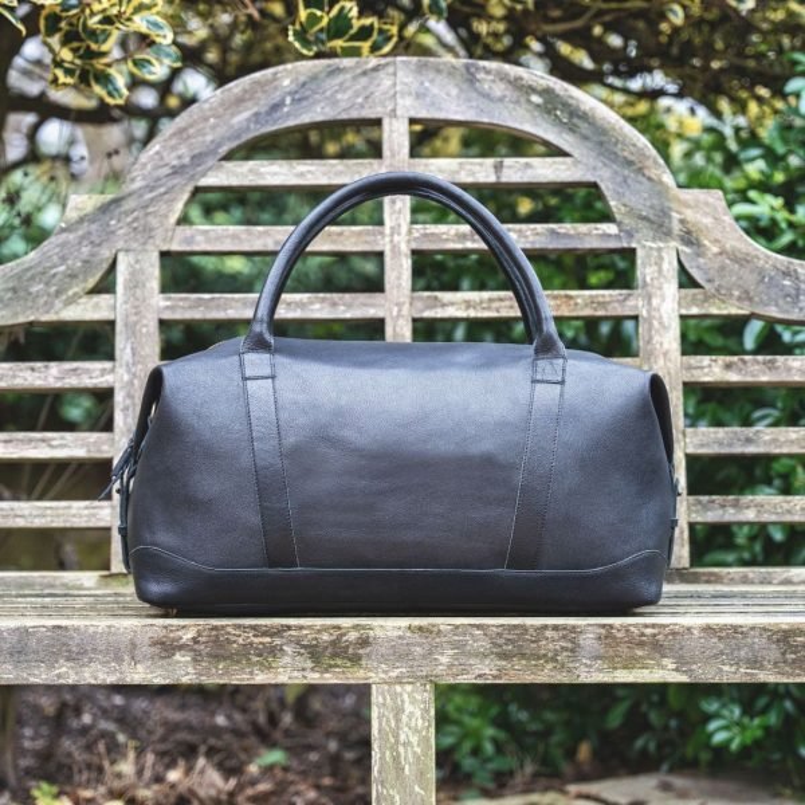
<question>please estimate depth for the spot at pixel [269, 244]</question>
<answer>Around 1.97 m.</answer>
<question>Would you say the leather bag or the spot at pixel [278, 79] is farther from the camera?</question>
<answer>The spot at pixel [278, 79].</answer>
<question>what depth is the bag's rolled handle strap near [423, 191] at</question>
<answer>Around 1.65 m.</answer>
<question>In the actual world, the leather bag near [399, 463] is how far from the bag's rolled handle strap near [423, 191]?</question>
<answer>Around 0.29 m.</answer>
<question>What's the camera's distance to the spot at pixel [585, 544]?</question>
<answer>Around 1.54 m.</answer>
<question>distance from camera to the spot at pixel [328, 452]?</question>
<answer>Around 1.53 m.</answer>
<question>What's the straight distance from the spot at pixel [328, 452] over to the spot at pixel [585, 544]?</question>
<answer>Around 0.25 m.</answer>
